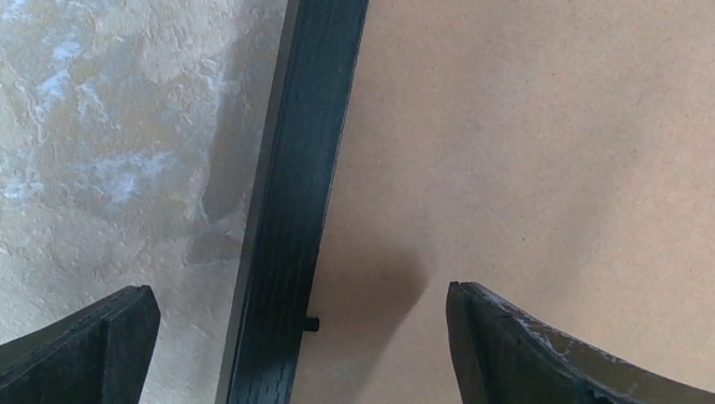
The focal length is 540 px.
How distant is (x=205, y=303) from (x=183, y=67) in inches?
2.82

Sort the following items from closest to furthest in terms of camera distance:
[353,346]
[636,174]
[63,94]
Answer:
[63,94] → [353,346] → [636,174]

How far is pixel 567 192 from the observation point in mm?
181

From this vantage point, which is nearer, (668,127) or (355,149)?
(355,149)

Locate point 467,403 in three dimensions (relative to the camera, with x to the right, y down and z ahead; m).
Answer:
(0.029, 0.053, 0.140)

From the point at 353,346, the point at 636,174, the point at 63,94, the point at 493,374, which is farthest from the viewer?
the point at 636,174

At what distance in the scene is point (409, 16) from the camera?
159 millimetres

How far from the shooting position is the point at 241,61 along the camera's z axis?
158 mm

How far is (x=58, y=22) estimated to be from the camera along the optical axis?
142 mm

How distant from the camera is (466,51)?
16.6 centimetres

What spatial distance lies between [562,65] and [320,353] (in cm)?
12.0

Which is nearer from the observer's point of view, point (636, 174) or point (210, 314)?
point (210, 314)

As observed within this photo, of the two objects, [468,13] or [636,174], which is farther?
[636,174]

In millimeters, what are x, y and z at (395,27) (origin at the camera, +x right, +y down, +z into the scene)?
(11, -51, 159)

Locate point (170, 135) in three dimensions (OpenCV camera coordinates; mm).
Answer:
(-55, -20, 155)

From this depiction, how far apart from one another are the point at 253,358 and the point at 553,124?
11.9 centimetres

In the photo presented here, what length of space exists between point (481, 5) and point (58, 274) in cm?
14.9

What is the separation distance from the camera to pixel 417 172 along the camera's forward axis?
166 millimetres

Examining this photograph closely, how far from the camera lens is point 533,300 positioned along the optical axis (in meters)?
0.182

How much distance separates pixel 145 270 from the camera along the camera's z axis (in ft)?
0.515

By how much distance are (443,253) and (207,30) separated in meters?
0.099

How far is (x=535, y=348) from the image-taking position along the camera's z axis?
3.81 inches

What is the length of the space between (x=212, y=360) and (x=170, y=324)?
0.018m
